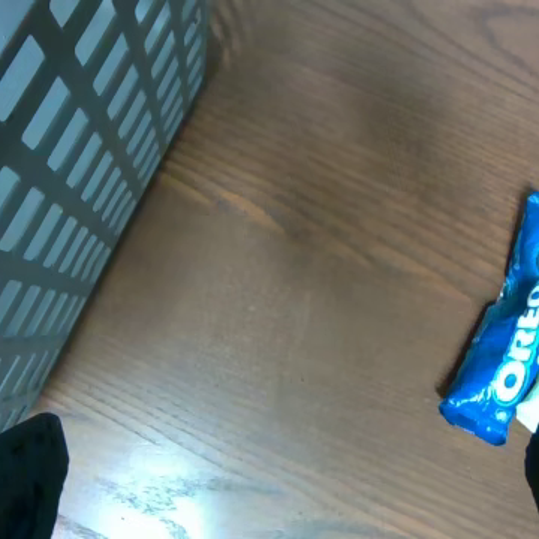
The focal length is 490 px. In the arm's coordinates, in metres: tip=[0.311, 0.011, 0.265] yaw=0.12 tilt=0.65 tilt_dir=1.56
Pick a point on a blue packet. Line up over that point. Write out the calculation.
Blue packet: at (511, 342)
Where the gripper would land: (254, 384)
Offset right in the image: about 0.179 m
Offset up in the image: about 0.033 m
Image right, in the arm's axes = (cos(yaw), sin(yaw)) = (cos(0.12), sin(0.12)) = (0.993, 0.120)
Image up, in the arm's axes = (-sin(yaw), cos(yaw)) = (-0.120, 0.993)
Move = offset right * image right + offset up * image up = 0.179 * (0.993, 0.120) + 0.033 * (-0.120, 0.993) = (0.174, 0.054) m
Target = tip + move = (0.311, 0.011) + (0.174, 0.054) = (0.485, 0.065) m
Length of the move = sqrt(0.174^2 + 0.054^2) = 0.182 m
Lined up to begin with (within 0.02 m)? 0.182 >= 0.02, so no
